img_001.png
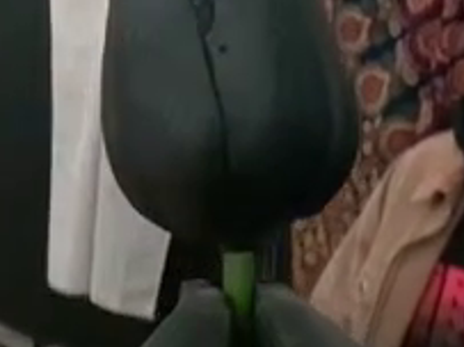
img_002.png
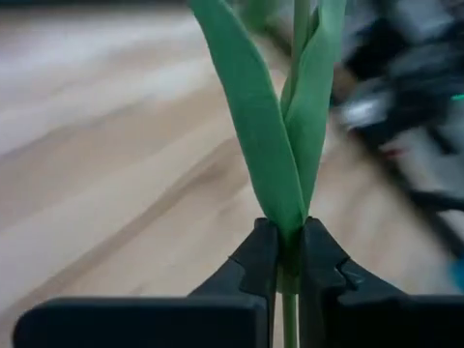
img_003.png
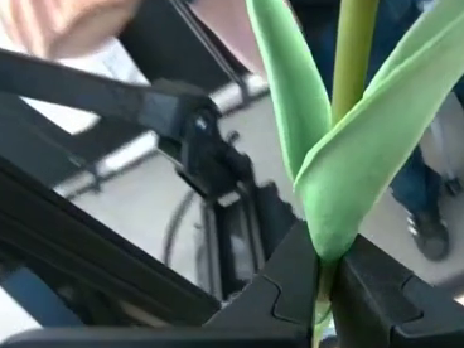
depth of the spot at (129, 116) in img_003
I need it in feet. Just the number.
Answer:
1.5
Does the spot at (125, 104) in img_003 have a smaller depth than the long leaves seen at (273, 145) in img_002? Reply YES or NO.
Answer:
NO
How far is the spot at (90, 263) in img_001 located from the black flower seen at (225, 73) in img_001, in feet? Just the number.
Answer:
8.2
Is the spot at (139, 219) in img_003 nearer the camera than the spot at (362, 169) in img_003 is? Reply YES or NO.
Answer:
NO
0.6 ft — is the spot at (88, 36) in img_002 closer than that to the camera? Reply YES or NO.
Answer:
NO
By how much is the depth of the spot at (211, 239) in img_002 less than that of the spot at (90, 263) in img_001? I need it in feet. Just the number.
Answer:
7.3
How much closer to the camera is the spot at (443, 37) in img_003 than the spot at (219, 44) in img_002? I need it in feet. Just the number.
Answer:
0.1
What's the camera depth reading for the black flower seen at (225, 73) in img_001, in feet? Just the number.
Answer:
0.3
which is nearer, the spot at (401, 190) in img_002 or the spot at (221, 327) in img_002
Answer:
spot at (221, 327) in img_002
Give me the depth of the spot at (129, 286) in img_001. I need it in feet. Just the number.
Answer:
8.0
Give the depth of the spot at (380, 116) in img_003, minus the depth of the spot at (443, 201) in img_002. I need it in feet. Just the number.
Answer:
-1.5
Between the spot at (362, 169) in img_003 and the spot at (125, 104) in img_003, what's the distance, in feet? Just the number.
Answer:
1.3
